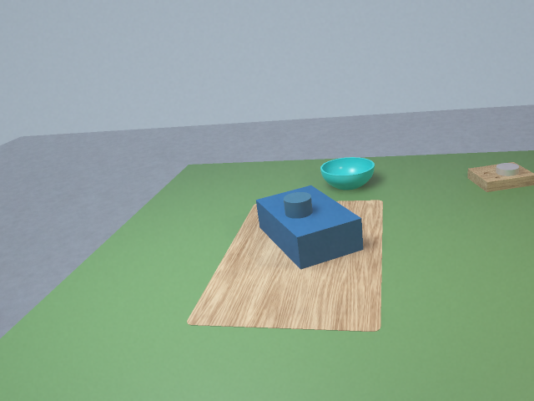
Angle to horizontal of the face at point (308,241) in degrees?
90

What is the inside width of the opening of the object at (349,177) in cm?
11.3

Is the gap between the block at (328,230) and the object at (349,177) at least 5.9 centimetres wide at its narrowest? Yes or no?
yes

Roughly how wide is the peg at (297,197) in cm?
4.9

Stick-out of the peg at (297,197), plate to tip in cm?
3.0

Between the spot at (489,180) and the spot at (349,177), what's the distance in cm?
28.3

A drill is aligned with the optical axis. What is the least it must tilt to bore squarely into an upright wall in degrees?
23

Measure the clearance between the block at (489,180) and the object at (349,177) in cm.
20.0

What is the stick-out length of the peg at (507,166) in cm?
1.3

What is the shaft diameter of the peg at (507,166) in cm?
4.3

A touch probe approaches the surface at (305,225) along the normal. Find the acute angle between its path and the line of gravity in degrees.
0

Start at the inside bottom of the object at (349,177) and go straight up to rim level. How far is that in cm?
4.0

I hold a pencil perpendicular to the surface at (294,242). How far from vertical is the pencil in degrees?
90

